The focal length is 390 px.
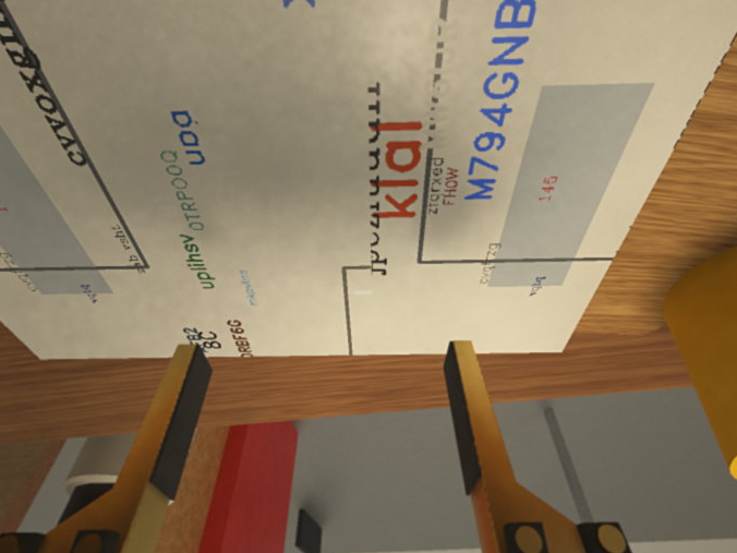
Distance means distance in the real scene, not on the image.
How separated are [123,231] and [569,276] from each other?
0.162 metres

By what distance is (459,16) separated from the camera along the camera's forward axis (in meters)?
0.092

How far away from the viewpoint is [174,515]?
110.8cm

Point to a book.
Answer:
(322, 157)

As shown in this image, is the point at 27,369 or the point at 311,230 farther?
the point at 27,369

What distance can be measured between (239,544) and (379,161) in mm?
1552

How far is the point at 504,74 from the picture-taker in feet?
0.330

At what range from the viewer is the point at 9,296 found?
156mm

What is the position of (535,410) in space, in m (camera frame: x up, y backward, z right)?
(-0.628, -1.858, 0.786)

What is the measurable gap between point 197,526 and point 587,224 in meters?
1.457

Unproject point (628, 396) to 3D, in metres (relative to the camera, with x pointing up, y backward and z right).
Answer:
(-0.534, -1.771, 1.161)

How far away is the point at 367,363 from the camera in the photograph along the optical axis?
0.240 meters

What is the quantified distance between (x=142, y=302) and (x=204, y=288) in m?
0.029

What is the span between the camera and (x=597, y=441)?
2.094m

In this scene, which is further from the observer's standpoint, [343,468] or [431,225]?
[343,468]

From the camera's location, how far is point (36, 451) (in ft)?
5.841

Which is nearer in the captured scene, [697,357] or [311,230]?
[311,230]

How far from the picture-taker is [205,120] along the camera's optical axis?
10.8 cm
